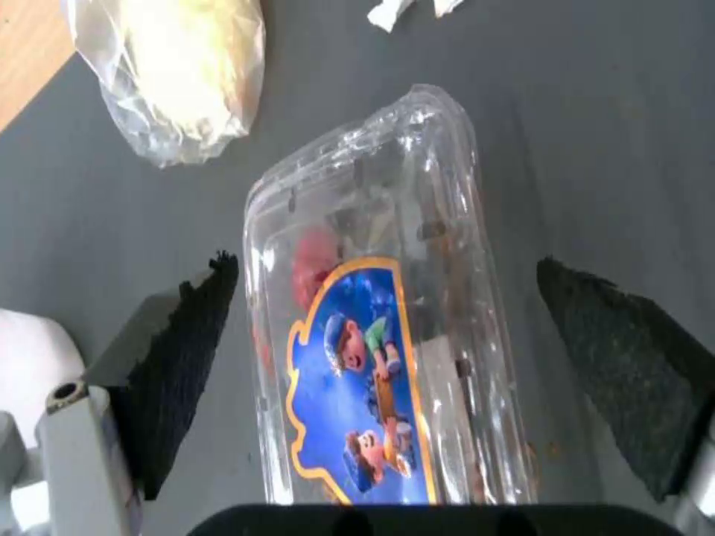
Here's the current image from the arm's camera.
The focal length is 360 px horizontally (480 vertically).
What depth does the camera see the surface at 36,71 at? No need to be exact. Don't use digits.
fourteen inches
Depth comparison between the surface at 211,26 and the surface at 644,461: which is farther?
the surface at 211,26
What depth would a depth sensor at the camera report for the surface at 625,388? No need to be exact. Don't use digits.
three inches
